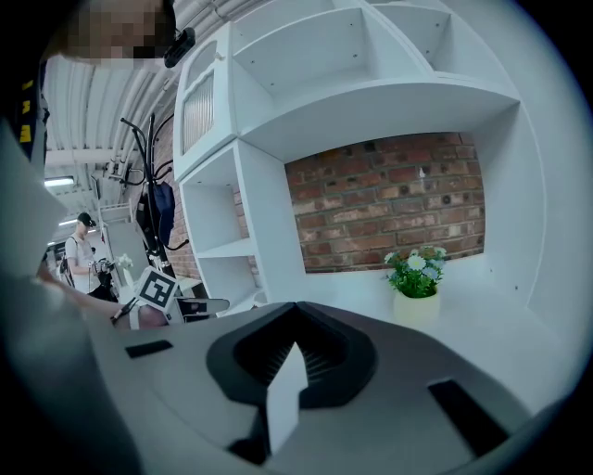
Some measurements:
### What depth would a depth sensor at the camera report for the point at [289, 298]? Use mm.
377 millimetres

### From this vantage point, how far off is the point at [252, 121]? Use mm.
237 millimetres

### Kindly provide the distance between the point at [183, 234] and the point at [360, 280]. Use mm.
1252 millimetres

### What's the range from the camera to the point at [360, 280]? Use mm.
450 millimetres

### For this image, determine the depth of the point at [338, 280]. Use mm.
481 millimetres

### Report the depth value at the point at [183, 234]. Use mm.
949 millimetres

### camera to the point at [185, 267] distance pls
Use mm.
1049 millimetres

### the point at [287, 192] further than 700 millimetres from cam
no

